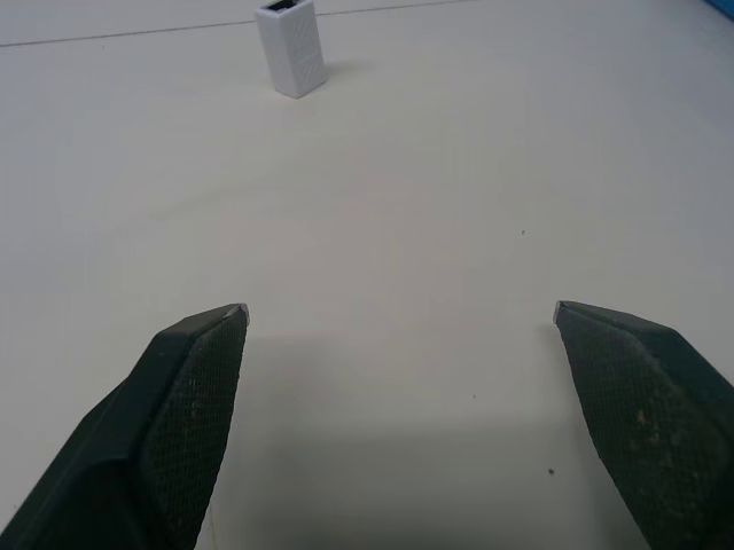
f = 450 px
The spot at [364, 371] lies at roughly 4 inches from the camera.
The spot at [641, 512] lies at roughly 3 inches from the camera.
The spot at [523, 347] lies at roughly 4 inches from the camera.
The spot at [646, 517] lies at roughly 3 inches from the camera.
